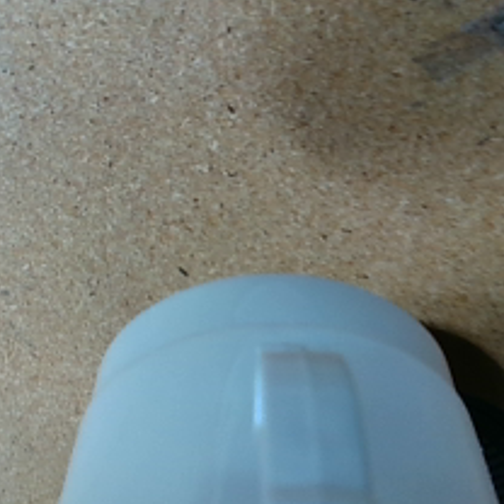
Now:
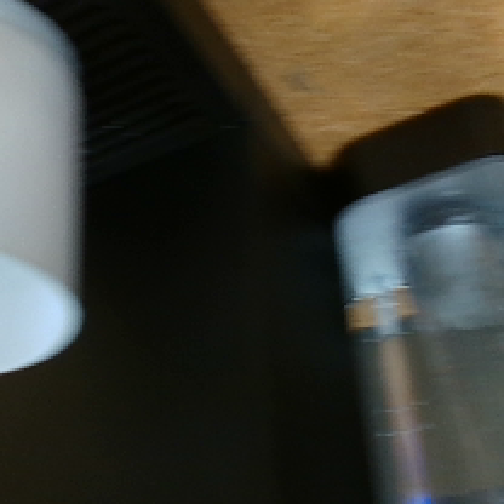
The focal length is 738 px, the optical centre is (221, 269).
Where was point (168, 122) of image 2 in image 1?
out of view
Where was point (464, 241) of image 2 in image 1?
out of view
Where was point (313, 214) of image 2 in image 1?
out of view
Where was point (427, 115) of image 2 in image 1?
out of view
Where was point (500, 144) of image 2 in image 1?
out of view
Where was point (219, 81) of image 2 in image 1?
out of view
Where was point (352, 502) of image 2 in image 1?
out of view
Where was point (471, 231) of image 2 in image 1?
out of view
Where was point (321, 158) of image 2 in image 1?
out of view
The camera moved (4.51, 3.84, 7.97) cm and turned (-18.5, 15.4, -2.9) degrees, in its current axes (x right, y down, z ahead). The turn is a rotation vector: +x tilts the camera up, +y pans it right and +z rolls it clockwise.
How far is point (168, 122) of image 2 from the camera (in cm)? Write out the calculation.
Match in image 1: out of view, so can't triangulate
Depth ≈ 24.6 cm
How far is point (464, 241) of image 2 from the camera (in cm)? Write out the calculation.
Match in image 1: out of view, so can't triangulate
Depth ≈ 28.0 cm
